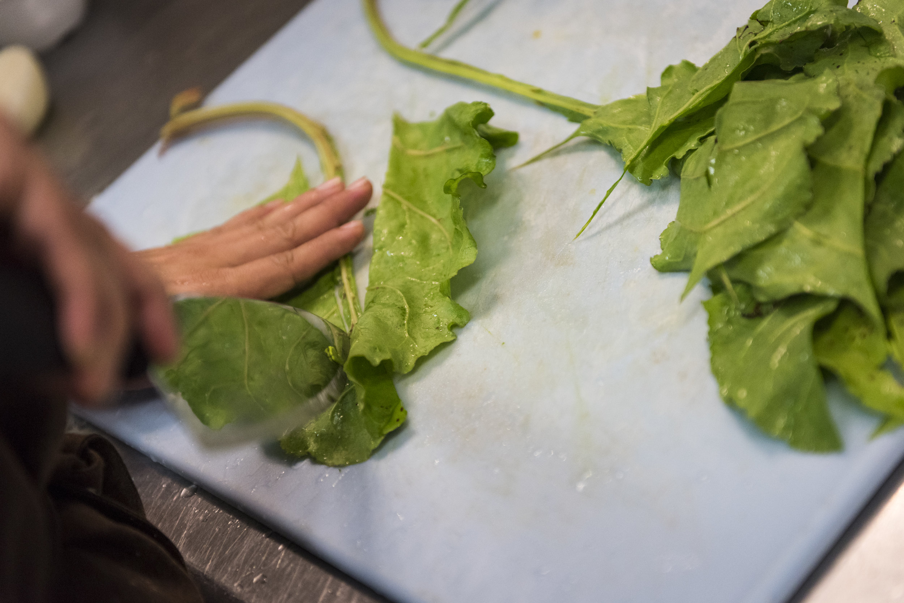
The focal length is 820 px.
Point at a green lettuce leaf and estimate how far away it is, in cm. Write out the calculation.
Location: (408, 276)
Edges: (340, 463), (473, 103)
Size in the image = sqrt((473 - 340)^2 + (463 - 103)^2) = 384 px
Physical size: about 19.1 cm
Distance = focal length * physical size / size in the image = 820 * 19.1 / 384 = 40.8 cm
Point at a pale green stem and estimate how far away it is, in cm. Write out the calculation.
Location: (299, 123)
Edges: (227, 105), (359, 309)
Size in the image = sqrt((359 - 227)^2 + (309 - 105)^2) = 243 px
Physical size: about 15.4 cm
Distance = focal length * physical size / size in the image = 820 * 15.4 / 243 = 52.0 cm
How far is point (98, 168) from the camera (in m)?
0.628
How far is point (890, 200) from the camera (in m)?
0.322
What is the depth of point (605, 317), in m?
0.377
